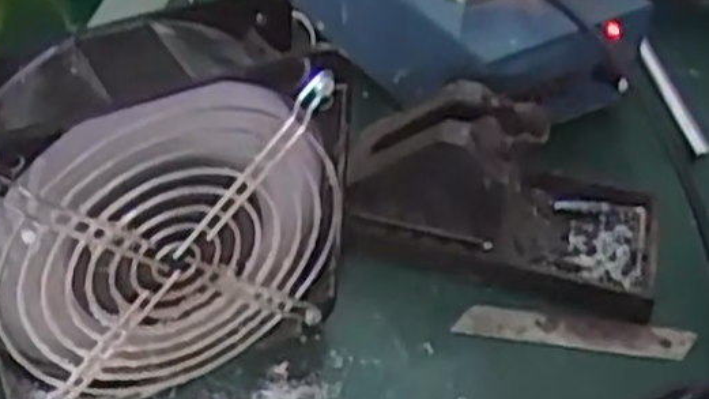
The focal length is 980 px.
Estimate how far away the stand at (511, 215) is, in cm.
46.5
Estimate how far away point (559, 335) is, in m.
0.436
